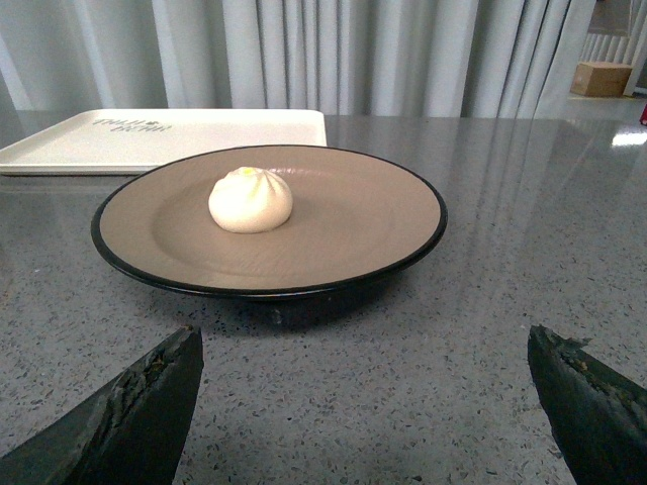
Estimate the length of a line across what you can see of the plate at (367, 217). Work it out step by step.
True span ≈ 20.6 cm
Edge pixels: (92, 222), (446, 222)
Span in pixels = 446 - 92 = 354 px
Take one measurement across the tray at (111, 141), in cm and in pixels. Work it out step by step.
True span ≈ 38.1 cm
Edge pixels: (18, 141), (326, 141)
Span in pixels = 326 - 18 = 308 px
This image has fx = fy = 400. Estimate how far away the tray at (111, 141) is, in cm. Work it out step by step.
Depth = focal length * true span / span in pixels = 400 * 38.1 / 308 = 49.5 cm
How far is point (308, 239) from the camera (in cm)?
27.8
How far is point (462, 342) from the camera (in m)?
0.220
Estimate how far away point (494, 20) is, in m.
0.621
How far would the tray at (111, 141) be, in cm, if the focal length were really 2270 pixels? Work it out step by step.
Depth = focal length * true span / span in pixels = 2270 * 38.1 / 308 = 280.8 cm
